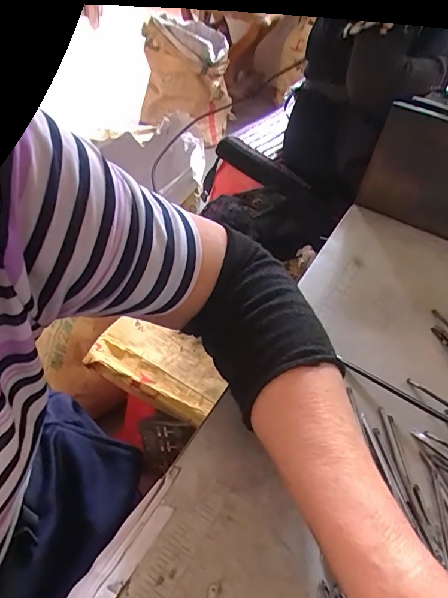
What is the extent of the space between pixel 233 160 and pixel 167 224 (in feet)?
2.285

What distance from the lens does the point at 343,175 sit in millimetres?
744

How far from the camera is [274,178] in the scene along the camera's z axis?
85.5 centimetres

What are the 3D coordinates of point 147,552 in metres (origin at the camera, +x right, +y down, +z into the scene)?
(-0.042, 0.140, 0.242)

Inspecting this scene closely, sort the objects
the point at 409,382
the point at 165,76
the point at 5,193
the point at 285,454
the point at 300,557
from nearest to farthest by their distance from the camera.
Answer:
the point at 5,193, the point at 285,454, the point at 300,557, the point at 409,382, the point at 165,76

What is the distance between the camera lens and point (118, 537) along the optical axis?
0.809 ft

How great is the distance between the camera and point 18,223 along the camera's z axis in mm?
204

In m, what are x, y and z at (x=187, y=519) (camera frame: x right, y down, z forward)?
(-0.022, 0.129, 0.256)

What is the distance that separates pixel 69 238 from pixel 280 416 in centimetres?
14.5

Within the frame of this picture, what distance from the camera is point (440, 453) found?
299 mm

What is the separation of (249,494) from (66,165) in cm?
21.7

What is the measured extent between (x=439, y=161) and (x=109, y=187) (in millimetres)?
430

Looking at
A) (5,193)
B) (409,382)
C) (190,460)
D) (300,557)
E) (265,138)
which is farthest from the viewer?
(265,138)

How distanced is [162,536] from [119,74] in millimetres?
1670

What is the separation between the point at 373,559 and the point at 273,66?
1.756 m

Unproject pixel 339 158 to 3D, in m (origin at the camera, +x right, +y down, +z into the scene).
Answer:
(0.193, -0.235, 0.732)

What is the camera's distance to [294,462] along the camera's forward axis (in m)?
0.216

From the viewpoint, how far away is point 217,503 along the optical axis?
0.871 feet

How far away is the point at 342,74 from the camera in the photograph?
2.066 feet

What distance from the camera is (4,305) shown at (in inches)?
9.05

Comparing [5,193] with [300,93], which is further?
[300,93]

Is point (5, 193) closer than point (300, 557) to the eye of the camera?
Yes

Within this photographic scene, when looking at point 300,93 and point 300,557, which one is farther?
point 300,93
